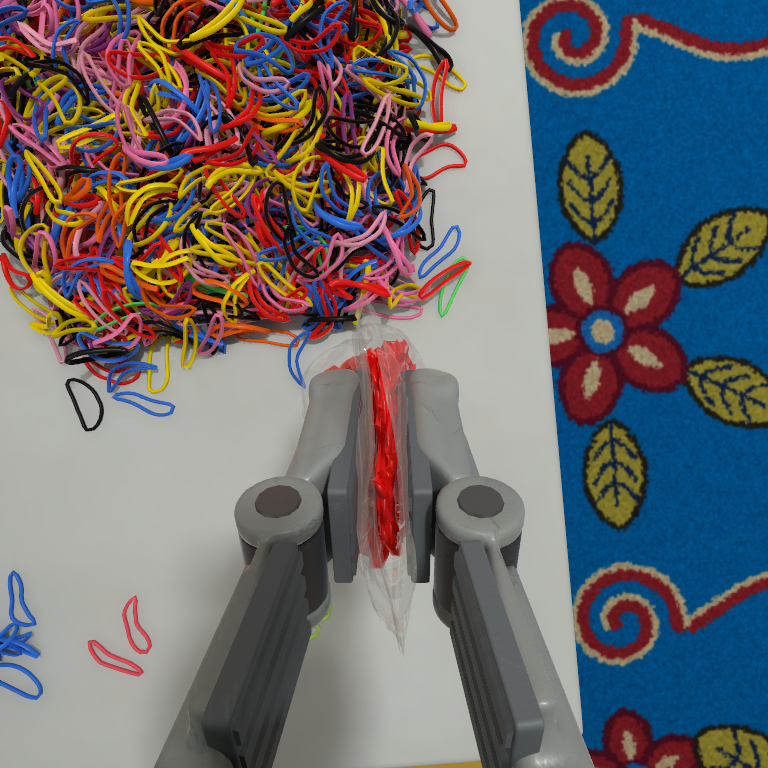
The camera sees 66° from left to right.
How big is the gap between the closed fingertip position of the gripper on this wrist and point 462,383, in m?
0.14

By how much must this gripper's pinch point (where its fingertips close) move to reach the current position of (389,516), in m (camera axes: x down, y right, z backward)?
(0.013, 0.001, 0.016)

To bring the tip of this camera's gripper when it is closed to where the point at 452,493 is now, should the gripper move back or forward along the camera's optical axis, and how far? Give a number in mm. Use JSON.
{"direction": "back", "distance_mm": 34}

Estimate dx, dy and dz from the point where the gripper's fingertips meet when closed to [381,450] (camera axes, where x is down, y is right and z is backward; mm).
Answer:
(0, 0, 11)

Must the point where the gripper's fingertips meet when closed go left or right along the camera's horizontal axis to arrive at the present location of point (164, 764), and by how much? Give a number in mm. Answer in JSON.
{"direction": "left", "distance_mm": 27}

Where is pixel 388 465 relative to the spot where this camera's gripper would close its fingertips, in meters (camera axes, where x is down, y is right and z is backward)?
(0.002, 0.001, 0.015)

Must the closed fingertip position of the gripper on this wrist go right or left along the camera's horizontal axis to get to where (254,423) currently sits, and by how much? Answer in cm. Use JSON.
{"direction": "left", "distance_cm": 5.9}

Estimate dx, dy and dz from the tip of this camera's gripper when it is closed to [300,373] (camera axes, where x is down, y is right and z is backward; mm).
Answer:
(-19, -37, -130)

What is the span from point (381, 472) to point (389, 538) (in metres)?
0.02

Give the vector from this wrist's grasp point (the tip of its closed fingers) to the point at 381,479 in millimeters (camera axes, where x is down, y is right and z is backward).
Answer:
(5, 0, 15)

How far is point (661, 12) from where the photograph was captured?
599 millimetres

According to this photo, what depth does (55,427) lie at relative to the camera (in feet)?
0.89

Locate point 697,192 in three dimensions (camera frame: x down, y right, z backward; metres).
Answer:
(-0.194, 0.318, -0.602)

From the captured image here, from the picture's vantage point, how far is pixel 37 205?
24.9 cm

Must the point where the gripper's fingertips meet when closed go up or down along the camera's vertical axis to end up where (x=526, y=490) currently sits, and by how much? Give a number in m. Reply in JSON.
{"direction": "down", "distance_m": 0.034}

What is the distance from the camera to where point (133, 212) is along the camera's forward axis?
24.1cm

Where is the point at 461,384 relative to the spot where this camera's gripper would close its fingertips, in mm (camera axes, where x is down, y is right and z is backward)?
(-14, 35, -132)

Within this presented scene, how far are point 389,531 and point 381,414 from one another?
0.02 metres

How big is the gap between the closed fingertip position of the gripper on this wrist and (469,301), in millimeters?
146
